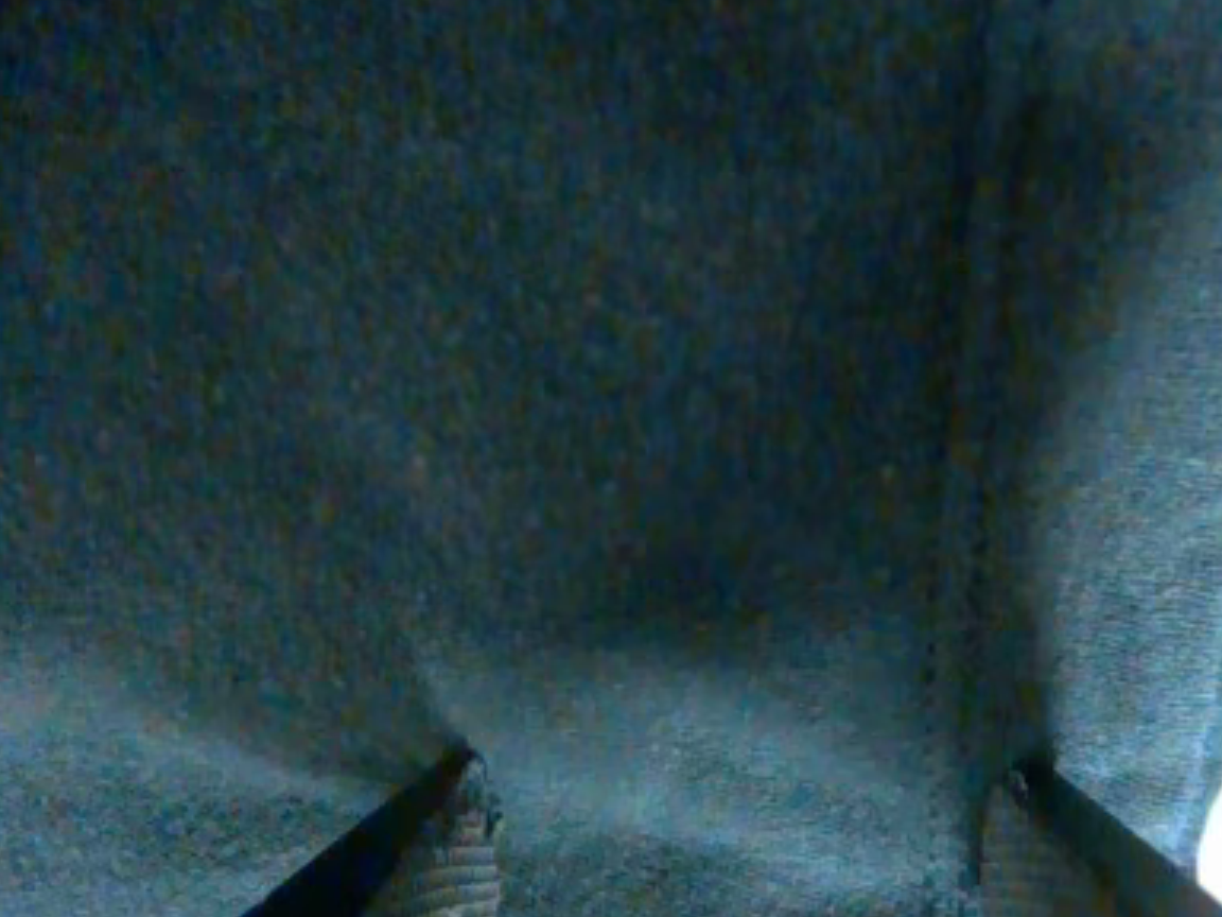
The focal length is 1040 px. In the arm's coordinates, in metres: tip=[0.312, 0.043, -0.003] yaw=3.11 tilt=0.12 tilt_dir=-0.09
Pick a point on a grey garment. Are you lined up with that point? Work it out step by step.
Grey garment: at (545, 313)
Going straight down, the gripper lands at: (740, 793)
Offset right in the picture ≈ -0.016 m
Offset up in the picture ≈ 0.046 m
Picture right, in the arm's axes = (cos(yaw), sin(yaw)) = (cos(3.11), sin(3.11)) = (-1.000, 0.032)
Picture up, in the arm's axes = (-sin(yaw), cos(yaw)) = (-0.032, -1.000)
Move = offset right × picture right + offset up × picture up = -0.016 × (-1.000, 0.032) + 0.046 × (-0.032, -1.000) = (0.015, -0.047) m
Target = tip + move = (0.312, 0.043) + (0.015, -0.047) = (0.327, -0.004) m
Distance to move = √(0.015² + (-0.047)²) = 0.049 m
Lined up (within 0.02 m)? 0.049 ≥ 0.02, so no
